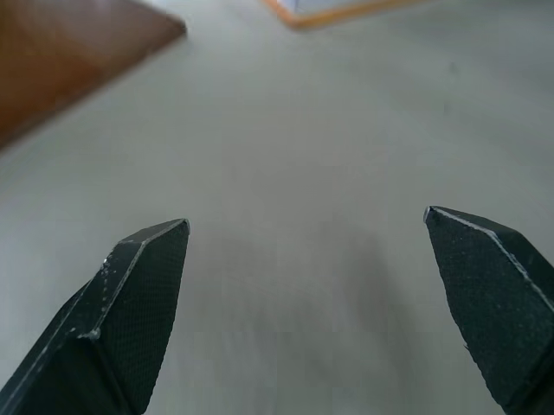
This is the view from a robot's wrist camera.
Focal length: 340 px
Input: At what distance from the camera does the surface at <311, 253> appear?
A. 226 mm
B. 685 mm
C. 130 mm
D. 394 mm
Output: C. 130 mm
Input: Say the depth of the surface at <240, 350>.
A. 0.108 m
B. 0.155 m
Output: A. 0.108 m
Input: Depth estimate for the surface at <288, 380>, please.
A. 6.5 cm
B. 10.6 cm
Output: B. 10.6 cm
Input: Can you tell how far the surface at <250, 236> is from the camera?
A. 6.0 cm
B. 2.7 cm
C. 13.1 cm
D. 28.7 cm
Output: C. 13.1 cm
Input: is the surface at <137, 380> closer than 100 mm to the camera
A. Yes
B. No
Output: A. Yes
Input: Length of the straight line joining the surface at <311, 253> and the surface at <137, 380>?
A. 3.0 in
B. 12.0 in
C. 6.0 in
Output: A. 3.0 in
